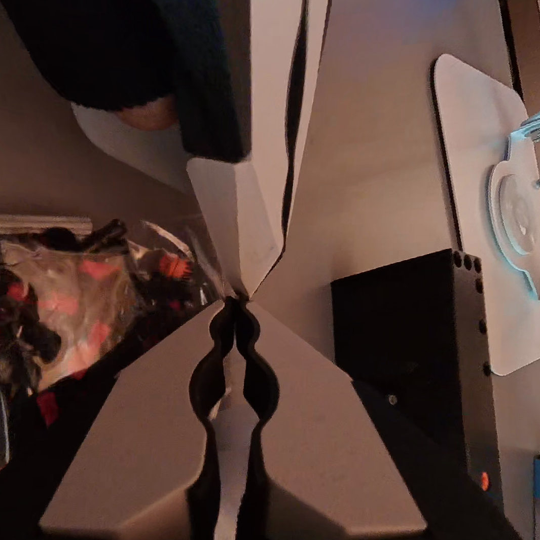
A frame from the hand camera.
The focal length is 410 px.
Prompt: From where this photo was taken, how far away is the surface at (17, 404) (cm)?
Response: 9.6 cm

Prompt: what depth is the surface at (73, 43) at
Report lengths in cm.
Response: 8.2 cm

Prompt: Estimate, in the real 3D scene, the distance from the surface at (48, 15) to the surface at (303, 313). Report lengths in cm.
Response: 13.5 cm

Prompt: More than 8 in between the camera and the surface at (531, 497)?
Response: Yes

